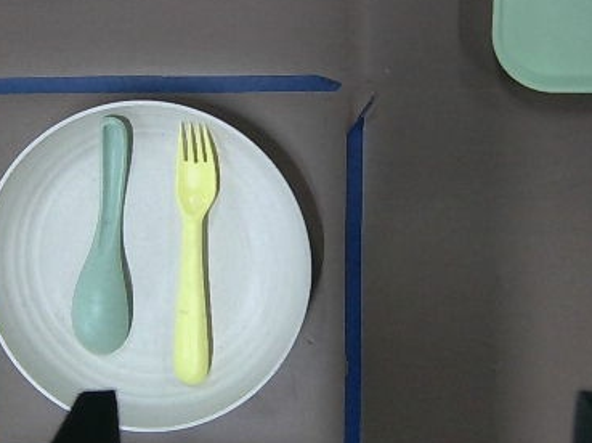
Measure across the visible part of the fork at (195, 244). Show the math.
Real size ≈ 16.2 cm
Opposite edges: (194, 384), (197, 124)
Size in the image = √((197 − 194)² + (384 − 124)²) = 260 px
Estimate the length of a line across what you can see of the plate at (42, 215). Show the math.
Real size ≈ 21.1 cm
Opposite edges: (145, 101), (145, 430)
Size in the image = 430 − 101 = 329 px
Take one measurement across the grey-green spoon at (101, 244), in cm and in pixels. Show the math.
Real size ≈ 14.6 cm
Opposite edges: (101, 127), (101, 353)
Size in the image = 353 − 127 = 226 px
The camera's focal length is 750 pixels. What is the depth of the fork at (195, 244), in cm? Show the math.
Depth = focal length × real size / size in the image = 750 × 16.2 / 260 = 46.7 cm
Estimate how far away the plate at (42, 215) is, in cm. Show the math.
Depth = focal length × real size / size in the image = 750 × 21.1 / 329 = 48.1 cm
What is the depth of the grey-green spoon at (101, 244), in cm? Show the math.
Depth = focal length × real size / size in the image = 750 × 14.6 / 226 = 48.5 cm
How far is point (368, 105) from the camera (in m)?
0.458
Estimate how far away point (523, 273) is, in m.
0.461
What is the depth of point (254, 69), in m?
0.461
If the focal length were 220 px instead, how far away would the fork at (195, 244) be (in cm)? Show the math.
Depth = focal length × real size / size in the image = 220 × 16.2 / 260 = 13.7 cm
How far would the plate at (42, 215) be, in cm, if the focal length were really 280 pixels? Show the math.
Depth = focal length × real size / size in the image = 280 × 21.1 / 329 = 18.0 cm
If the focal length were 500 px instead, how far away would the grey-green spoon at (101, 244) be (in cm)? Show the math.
Depth = focal length × real size / size in the image = 500 × 14.6 / 226 = 32.3 cm
